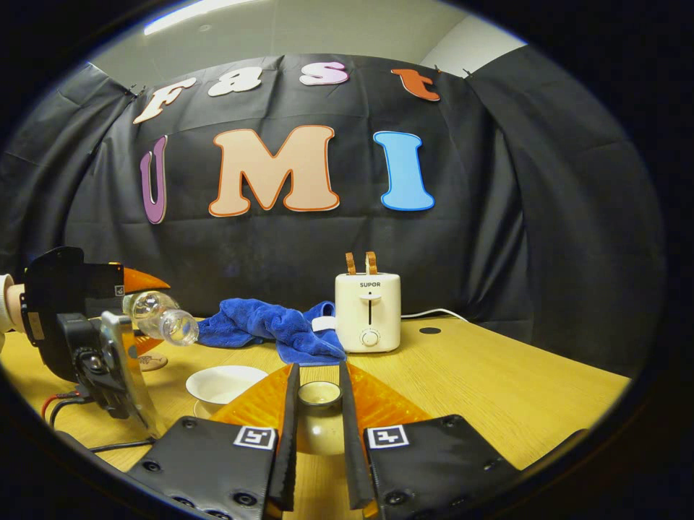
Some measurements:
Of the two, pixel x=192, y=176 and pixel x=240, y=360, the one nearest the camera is pixel x=240, y=360.
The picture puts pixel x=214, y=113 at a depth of 59.3 centimeters.
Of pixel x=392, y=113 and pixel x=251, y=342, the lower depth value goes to pixel x=251, y=342.
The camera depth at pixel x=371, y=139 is 65.9 centimeters.
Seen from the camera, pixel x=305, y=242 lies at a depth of 63.8 centimeters.
